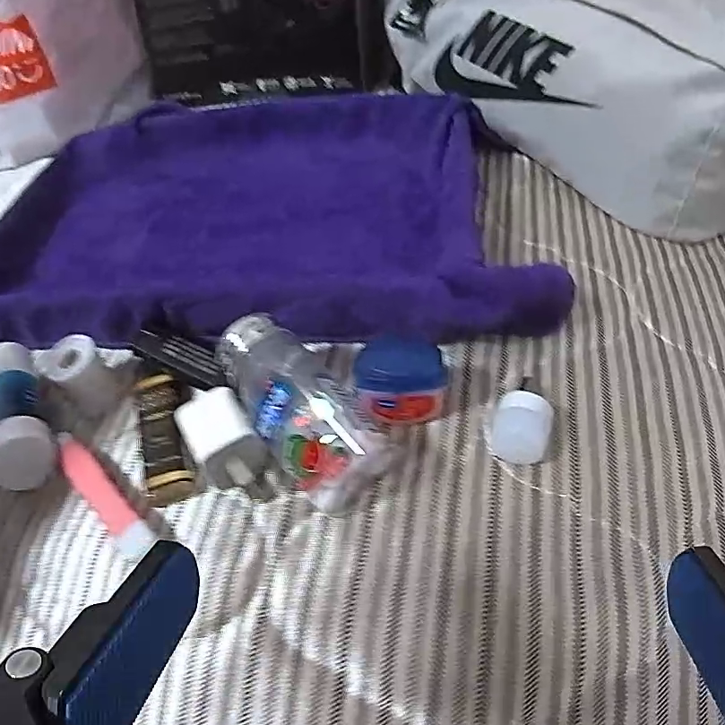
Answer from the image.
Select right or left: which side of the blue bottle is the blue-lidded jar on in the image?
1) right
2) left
1
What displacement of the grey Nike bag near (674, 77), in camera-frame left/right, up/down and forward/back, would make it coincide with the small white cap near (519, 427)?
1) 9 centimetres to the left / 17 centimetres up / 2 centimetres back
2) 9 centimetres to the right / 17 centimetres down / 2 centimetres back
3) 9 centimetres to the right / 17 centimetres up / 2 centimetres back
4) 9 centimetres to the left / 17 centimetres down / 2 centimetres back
4
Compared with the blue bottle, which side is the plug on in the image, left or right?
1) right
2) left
1
